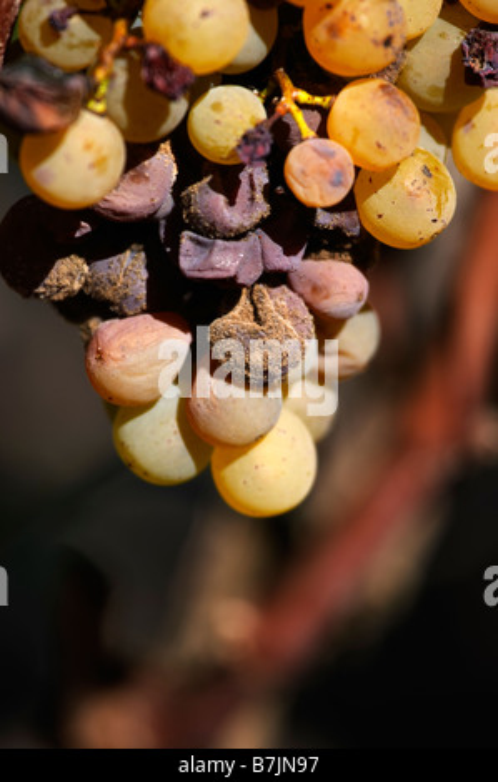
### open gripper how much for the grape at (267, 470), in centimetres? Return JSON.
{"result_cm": 1.1}

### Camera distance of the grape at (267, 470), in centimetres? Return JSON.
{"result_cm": 19.3}

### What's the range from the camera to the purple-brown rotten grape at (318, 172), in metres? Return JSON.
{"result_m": 0.161}

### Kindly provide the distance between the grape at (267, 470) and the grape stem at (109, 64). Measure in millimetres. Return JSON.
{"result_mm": 69}

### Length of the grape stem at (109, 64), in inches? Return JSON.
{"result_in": 0.5}

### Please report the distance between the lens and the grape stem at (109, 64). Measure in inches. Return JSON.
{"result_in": 5.9}

